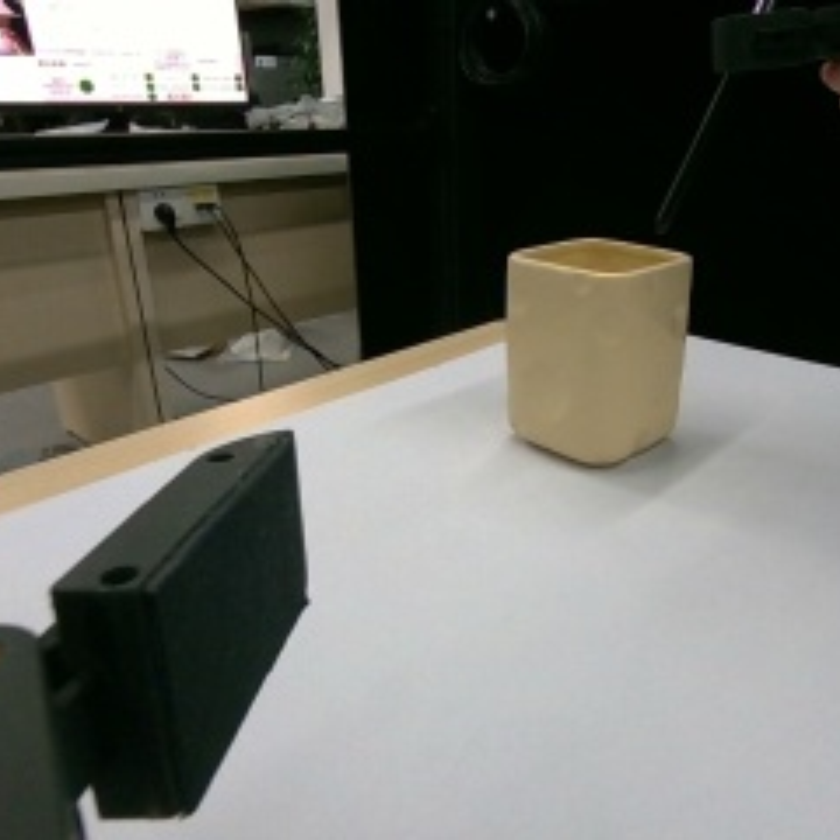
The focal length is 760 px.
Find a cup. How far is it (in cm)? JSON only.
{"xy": [596, 351], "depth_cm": 38.9}
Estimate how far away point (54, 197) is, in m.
1.326
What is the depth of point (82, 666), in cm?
6.6
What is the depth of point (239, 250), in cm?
157.8
